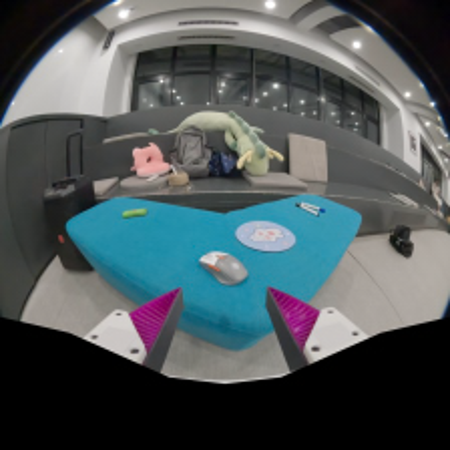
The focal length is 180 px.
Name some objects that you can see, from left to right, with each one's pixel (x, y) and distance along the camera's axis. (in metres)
1. gray cushion: [103, 185], 1.153 m
2. gray cushion: [133, 183], 1.136 m
3. pink plush toy: [149, 161], 1.371 m
4. tan pouch: [179, 177], 1.171 m
5. gray backpack: [191, 153], 1.330 m
6. gray computer mouse: [226, 268], 0.383 m
7. green dragon plush toy: [254, 153], 1.241 m
8. round blue mouse pad: [260, 236], 0.571 m
9. gray cushion: [272, 179], 1.301 m
10. gray cushion: [306, 153], 1.517 m

